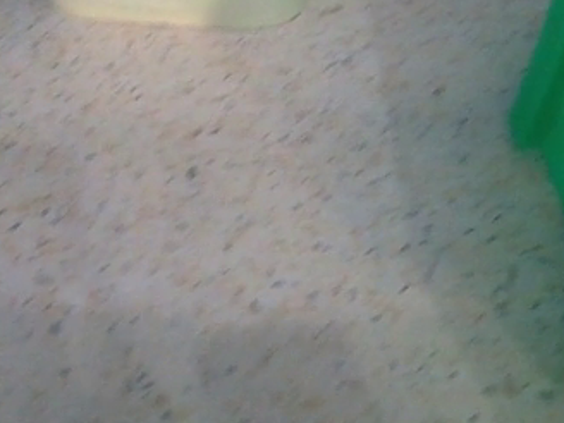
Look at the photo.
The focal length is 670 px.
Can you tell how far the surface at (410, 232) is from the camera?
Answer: 21.3 cm
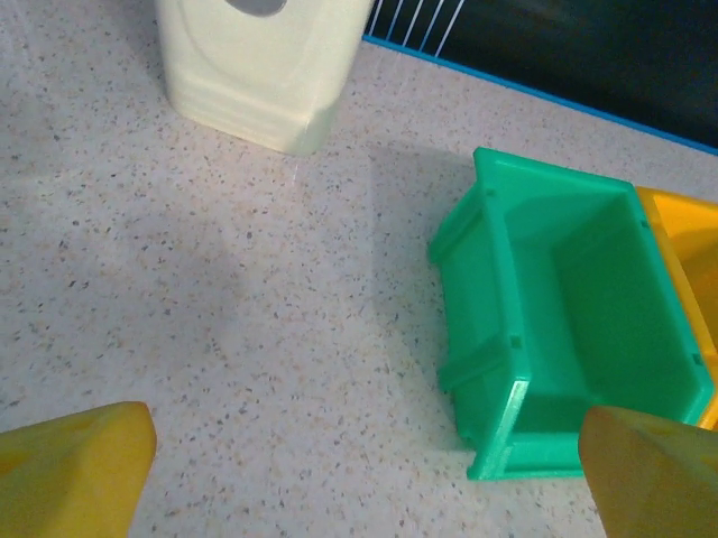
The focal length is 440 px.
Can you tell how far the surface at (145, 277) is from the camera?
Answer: 24.9 cm
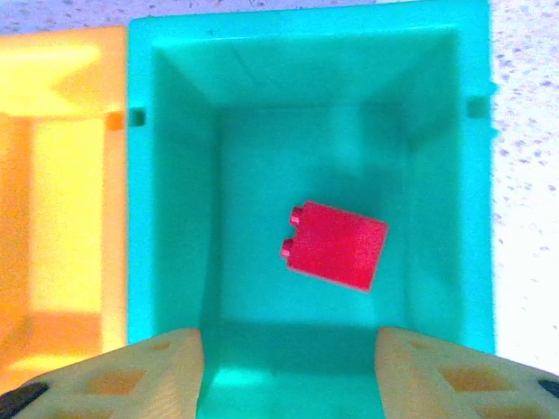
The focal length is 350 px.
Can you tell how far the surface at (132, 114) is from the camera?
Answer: 12.3 cm
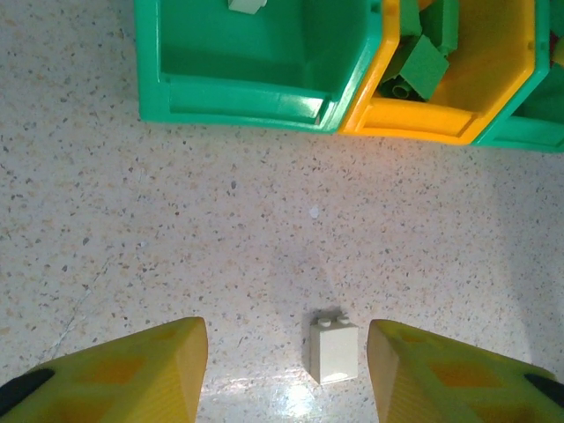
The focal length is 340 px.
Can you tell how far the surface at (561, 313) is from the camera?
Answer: 36.3 cm
